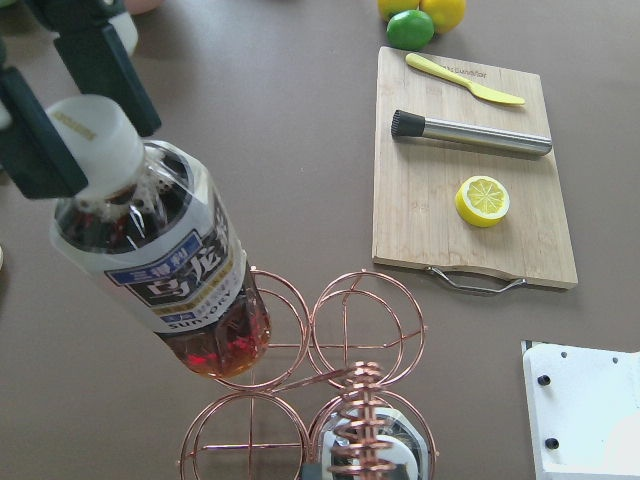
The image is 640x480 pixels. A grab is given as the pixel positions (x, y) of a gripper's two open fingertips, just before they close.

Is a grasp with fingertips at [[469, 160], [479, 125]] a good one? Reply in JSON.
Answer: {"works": true}

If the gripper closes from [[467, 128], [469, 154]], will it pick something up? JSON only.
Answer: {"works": true}

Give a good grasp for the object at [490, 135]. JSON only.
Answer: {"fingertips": [[478, 123], [480, 163]]}

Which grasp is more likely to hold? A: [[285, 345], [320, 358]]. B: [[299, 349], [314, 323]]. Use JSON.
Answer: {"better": "A", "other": "too_narrow"}

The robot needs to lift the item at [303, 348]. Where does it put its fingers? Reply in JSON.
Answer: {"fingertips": [[292, 333], [322, 339]]}

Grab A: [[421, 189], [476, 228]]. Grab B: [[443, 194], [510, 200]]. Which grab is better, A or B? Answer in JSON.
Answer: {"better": "B", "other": "finger_hits_object"}

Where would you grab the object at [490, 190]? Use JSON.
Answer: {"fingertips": [[452, 184], [505, 227]]}

